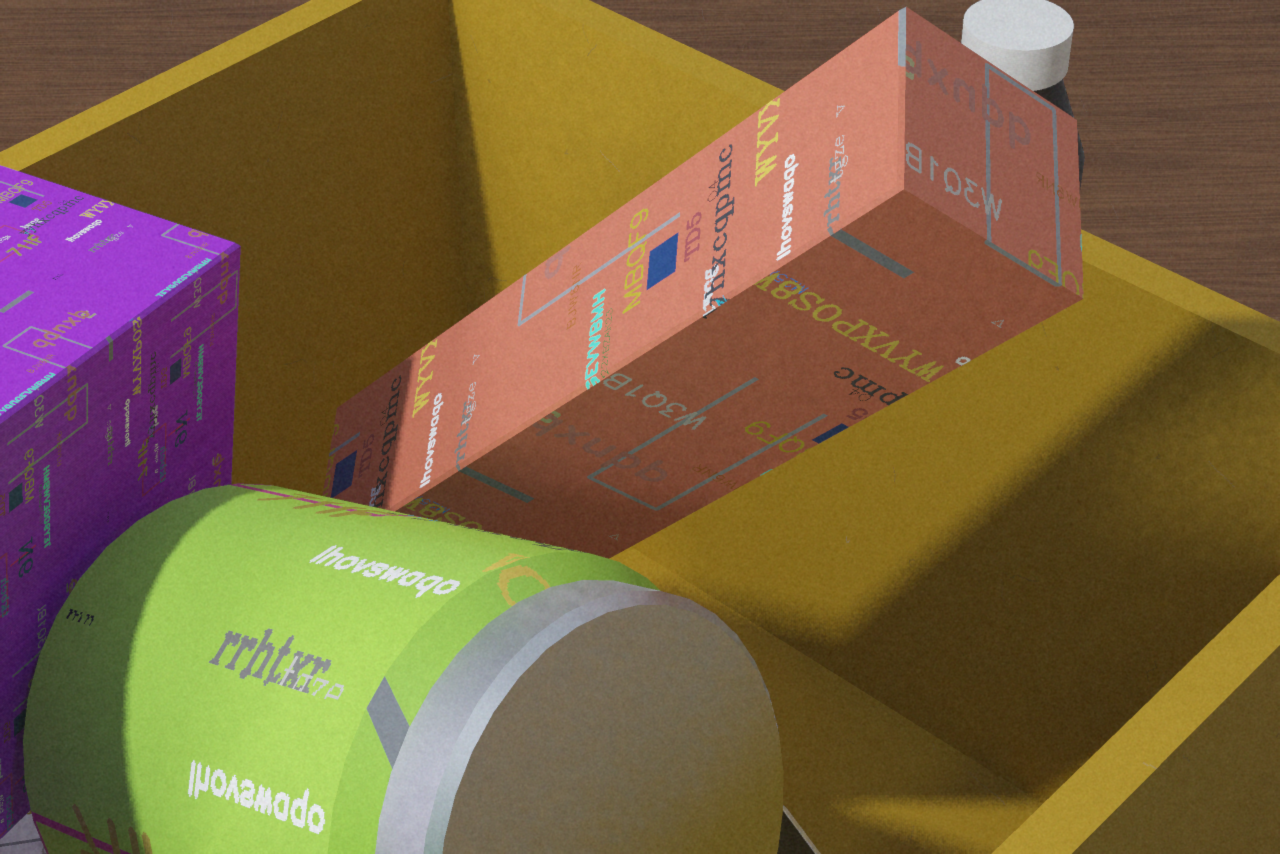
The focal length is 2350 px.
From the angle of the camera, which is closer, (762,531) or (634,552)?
(762,531)

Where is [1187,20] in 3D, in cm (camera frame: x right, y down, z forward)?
(60.0, -44.5, 257.7)

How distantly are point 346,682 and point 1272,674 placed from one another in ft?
0.550

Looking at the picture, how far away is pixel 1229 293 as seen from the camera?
2.191 m

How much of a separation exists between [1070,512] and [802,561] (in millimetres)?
101

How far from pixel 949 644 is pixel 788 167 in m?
0.227

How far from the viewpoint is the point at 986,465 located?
560 millimetres

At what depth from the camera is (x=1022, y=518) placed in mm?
560

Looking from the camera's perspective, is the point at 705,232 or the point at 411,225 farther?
the point at 411,225

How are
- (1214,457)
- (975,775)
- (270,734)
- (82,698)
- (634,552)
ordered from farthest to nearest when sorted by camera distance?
(634,552), (975,775), (1214,457), (82,698), (270,734)

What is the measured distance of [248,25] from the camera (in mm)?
2573

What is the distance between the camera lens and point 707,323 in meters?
0.412

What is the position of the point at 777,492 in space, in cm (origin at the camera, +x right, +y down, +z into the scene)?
(3.6, 1.7, 62.2)

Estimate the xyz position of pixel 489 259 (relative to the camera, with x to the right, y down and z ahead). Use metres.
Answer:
(-0.042, -0.047, 0.663)

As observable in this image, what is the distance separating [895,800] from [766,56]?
1.975m

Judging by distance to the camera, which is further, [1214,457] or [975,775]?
[975,775]

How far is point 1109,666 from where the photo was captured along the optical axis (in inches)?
22.22

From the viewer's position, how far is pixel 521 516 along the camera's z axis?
0.474 metres

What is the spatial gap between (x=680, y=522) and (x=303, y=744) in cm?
29.7

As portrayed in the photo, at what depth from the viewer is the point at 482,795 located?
1.174ft

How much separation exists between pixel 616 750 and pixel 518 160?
11.13 inches

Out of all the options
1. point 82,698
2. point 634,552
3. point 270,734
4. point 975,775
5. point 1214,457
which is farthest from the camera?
point 634,552

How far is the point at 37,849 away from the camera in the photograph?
19.34 inches
